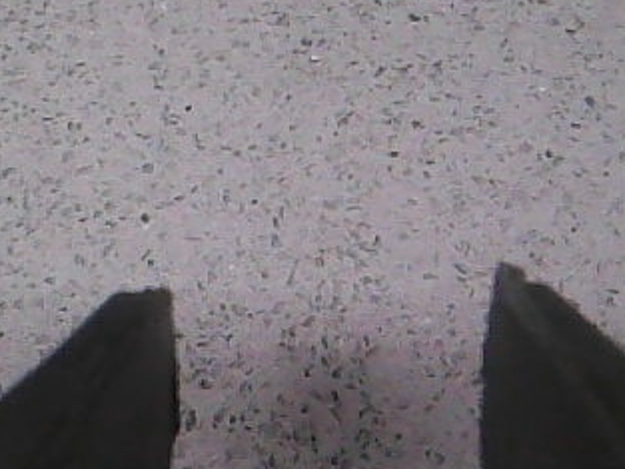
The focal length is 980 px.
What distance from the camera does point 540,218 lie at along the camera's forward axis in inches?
9.79

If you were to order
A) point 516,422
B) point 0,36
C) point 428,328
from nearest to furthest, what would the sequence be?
point 516,422, point 428,328, point 0,36

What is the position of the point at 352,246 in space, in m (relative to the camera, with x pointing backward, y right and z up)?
(-0.243, 0.010, -0.003)

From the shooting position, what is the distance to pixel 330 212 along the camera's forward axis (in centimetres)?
24.5

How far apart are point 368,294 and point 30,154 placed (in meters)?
0.09

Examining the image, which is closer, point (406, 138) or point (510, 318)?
point (510, 318)

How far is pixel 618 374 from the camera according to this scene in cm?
9.3

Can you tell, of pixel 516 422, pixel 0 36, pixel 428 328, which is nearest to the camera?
pixel 516 422

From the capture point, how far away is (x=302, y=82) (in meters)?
0.26

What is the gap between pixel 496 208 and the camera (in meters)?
0.25

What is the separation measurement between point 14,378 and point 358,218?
8.8cm

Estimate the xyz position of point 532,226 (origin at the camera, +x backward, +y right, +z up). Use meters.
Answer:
(-0.248, 0.055, 0.002)

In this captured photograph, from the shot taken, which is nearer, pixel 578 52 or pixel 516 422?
pixel 516 422

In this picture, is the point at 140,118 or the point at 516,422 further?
the point at 140,118

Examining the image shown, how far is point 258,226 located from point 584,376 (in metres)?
0.16

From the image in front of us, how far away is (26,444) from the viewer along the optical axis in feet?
0.27

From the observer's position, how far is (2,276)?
235mm

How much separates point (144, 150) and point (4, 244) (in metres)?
0.04

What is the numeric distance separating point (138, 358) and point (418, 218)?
150 millimetres

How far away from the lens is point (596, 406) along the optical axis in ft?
0.29

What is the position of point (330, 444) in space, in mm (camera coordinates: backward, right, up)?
(-226, 4, -46)

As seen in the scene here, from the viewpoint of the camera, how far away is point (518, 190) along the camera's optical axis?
0.823ft
